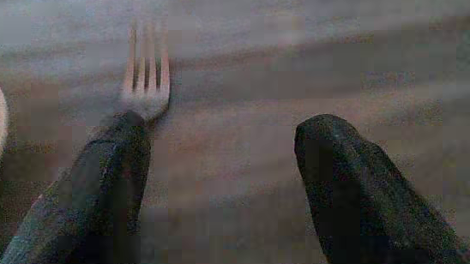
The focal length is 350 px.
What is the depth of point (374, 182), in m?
0.07
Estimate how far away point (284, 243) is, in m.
0.10
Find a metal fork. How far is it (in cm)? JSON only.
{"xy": [145, 93], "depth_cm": 15.0}
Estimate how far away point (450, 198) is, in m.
0.10
